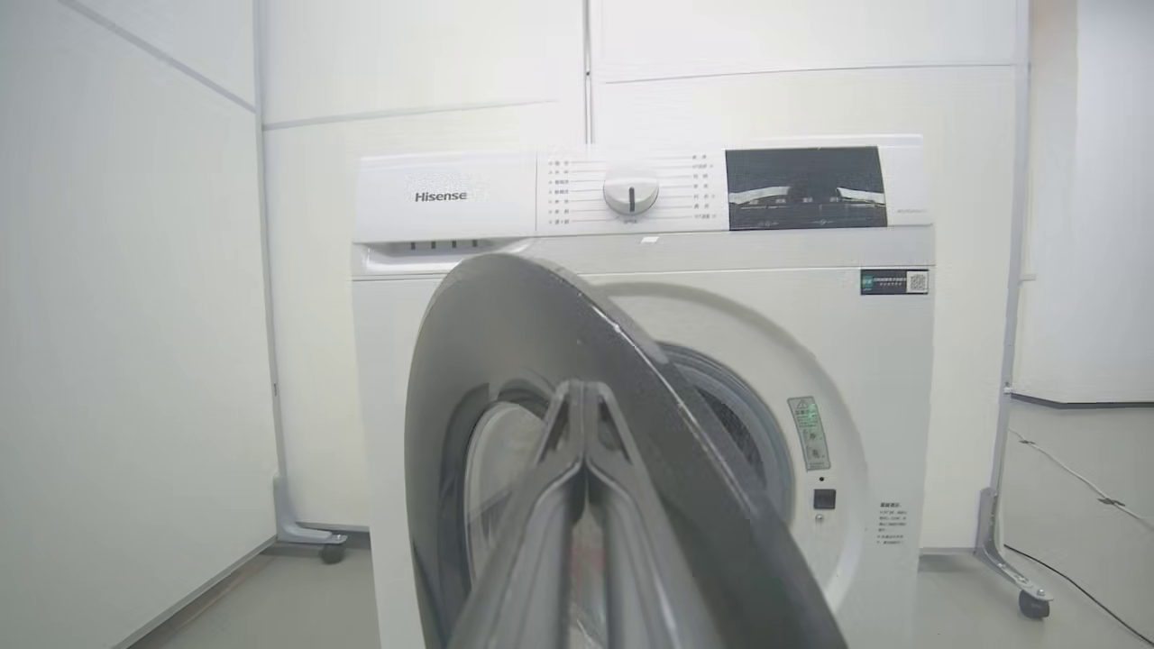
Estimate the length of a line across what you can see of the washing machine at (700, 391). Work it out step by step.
Real span ≈ 54.8 cm
Opposite edges: (361, 391), (929, 391)
Apparent span = 929 - 361 = 568 px
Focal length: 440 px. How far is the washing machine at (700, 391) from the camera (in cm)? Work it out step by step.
Distance from the camera = focal length · real span / apparent span = 440 · 54.8 / 568 = 42.5 cm
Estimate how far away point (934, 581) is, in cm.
102.8
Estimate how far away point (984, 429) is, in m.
0.962
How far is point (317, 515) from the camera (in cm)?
106.4
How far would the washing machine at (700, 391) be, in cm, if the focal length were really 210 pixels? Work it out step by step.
Distance from the camera = focal length · real span / apparent span = 210 · 54.8 / 568 = 20.3 cm
